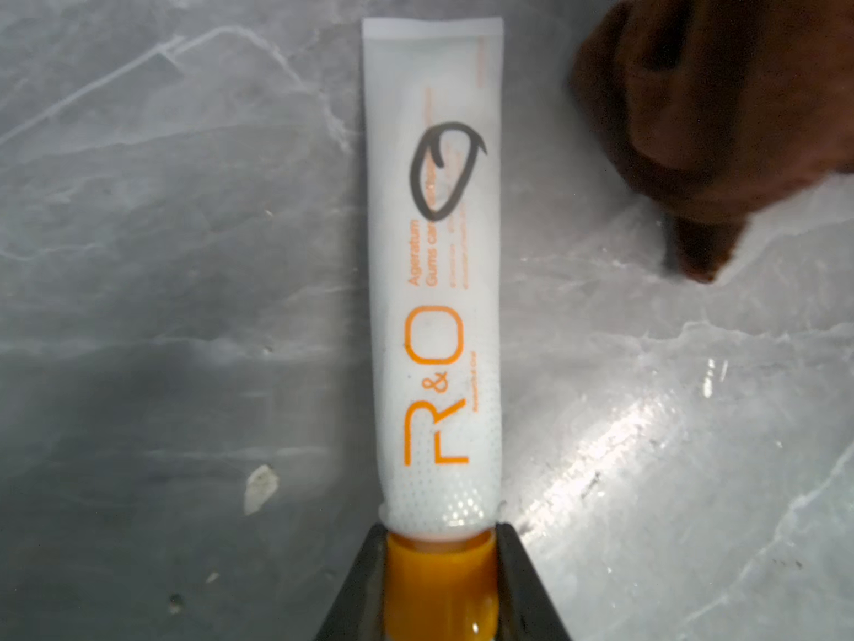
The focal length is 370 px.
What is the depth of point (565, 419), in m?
0.120
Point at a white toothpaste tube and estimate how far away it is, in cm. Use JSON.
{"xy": [430, 65], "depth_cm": 11.6}
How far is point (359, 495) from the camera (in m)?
0.112
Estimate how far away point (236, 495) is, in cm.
10.9
